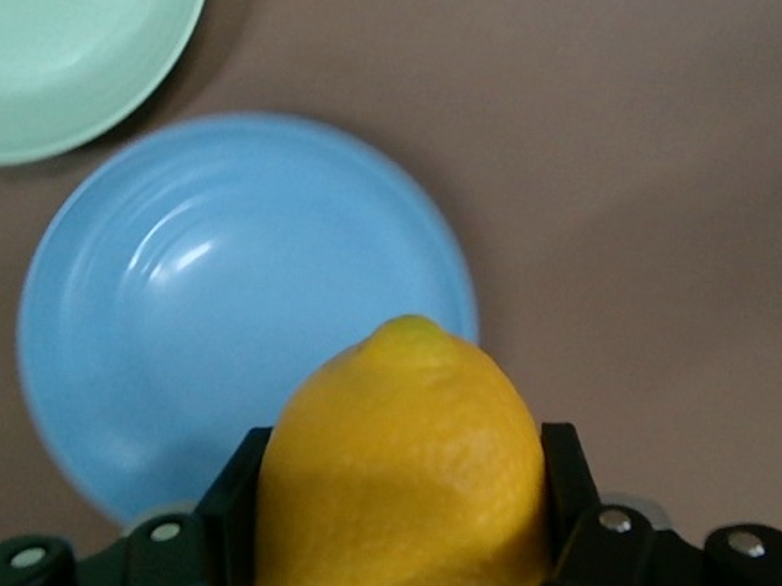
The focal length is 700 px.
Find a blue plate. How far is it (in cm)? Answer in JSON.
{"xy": [239, 248], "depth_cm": 32.5}
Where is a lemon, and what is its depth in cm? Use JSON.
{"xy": [402, 502], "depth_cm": 11.8}
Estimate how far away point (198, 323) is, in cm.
32.7
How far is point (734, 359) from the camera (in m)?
0.34
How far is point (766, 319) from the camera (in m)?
0.34
